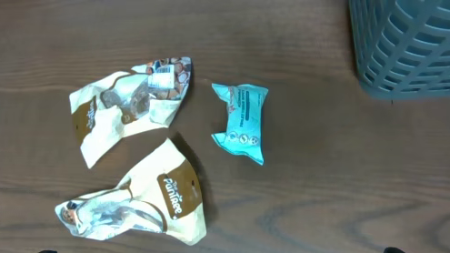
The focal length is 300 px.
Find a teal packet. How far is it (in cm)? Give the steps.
Location: (240, 140)
Edges: (235, 155), (240, 86)
Apparent size = sqrt((240 - 235)**2 + (155 - 86)**2) = 69 px
Physical size ~ 10.2 cm
Depth = focal length * physical size / apparent size = 300 * 10.2 / 69 = 44.3 cm
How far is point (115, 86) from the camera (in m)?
0.495
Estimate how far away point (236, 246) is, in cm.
41.4
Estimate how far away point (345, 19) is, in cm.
46.7
